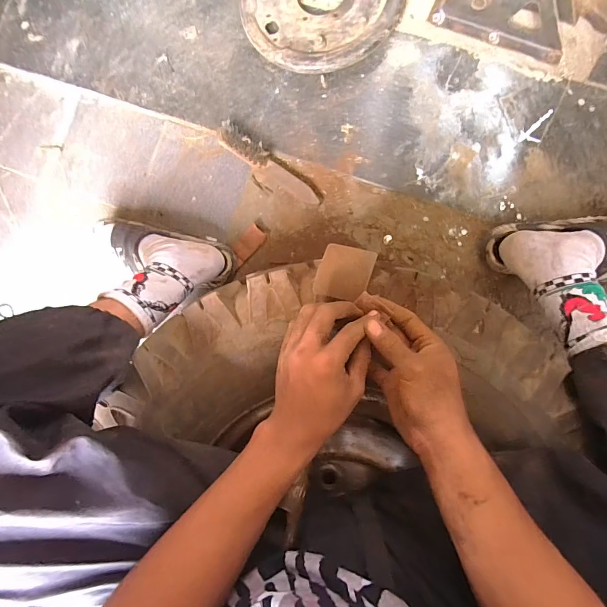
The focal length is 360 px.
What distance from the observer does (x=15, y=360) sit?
37.9cm

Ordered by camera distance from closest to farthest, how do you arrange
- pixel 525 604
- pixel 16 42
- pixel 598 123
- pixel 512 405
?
pixel 525 604 → pixel 512 405 → pixel 598 123 → pixel 16 42

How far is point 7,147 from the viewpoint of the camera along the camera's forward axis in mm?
704

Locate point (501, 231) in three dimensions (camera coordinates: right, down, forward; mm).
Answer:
(326, -118, 592)

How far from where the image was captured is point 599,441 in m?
0.403

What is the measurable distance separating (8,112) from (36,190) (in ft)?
0.528

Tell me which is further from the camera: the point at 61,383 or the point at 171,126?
the point at 171,126

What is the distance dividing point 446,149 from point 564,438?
48.8 centimetres

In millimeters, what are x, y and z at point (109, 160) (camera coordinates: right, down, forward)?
(-372, -274, 689)

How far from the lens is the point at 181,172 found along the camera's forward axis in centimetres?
68.6

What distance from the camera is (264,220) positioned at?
0.675 meters

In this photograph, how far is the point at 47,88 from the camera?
2.268ft

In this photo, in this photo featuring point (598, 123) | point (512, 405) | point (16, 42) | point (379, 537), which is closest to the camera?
point (379, 537)

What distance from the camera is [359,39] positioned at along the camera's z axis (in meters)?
0.620

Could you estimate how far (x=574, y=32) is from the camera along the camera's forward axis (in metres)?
0.615

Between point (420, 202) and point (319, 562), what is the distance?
0.563 metres

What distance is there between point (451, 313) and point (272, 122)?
0.473 meters

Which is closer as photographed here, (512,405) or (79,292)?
(512,405)

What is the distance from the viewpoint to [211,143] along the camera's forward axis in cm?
68.0

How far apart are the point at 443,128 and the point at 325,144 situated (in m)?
0.211

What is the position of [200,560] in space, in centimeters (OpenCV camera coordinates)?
(-8.3, 20.8, 29.1)

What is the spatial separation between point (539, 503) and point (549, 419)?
0.102 metres

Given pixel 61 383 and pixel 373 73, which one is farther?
pixel 373 73
